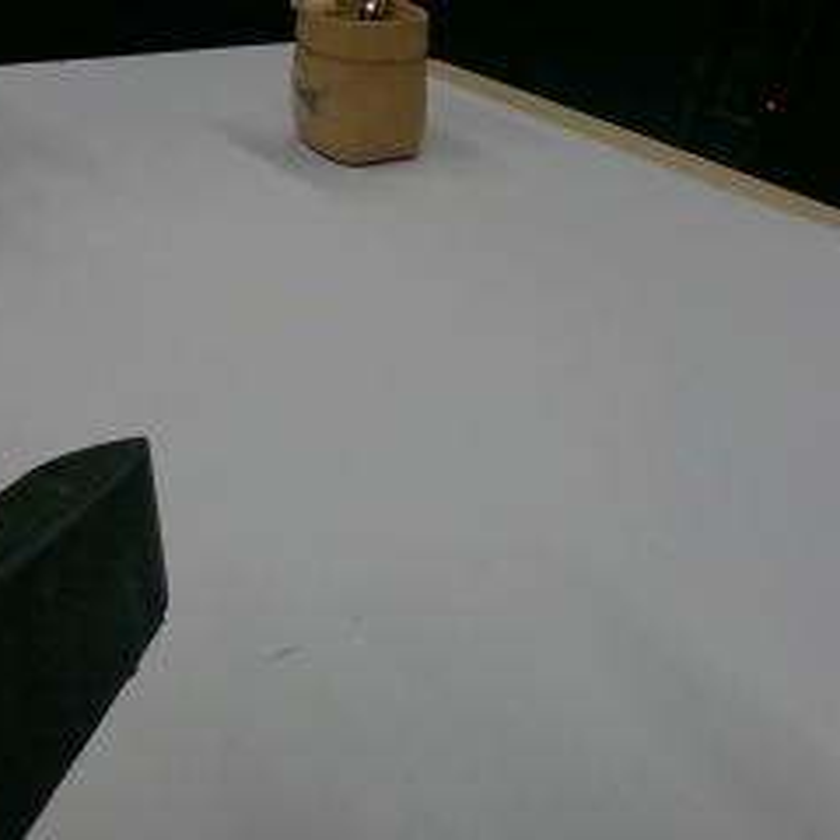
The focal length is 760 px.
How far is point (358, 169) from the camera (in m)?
0.432
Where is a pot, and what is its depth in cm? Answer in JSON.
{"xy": [362, 82], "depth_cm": 40.9}
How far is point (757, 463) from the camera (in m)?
0.251
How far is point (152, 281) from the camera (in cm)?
31.0
